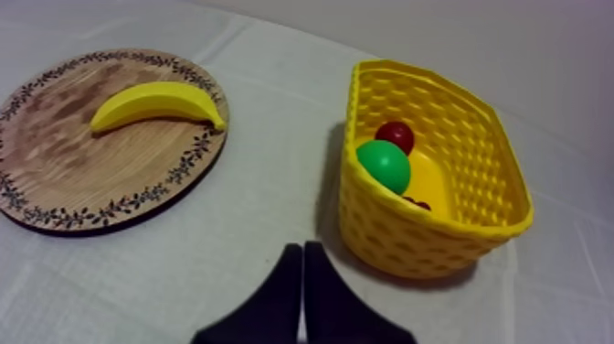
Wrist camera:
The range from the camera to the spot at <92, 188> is 0.281 m.
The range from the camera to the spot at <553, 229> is 0.415 m.
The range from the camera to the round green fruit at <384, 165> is 0.329 m.
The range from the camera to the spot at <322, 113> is 0.446 m.
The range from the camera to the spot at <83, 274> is 0.231 m.
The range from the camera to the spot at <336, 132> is 0.428 m.
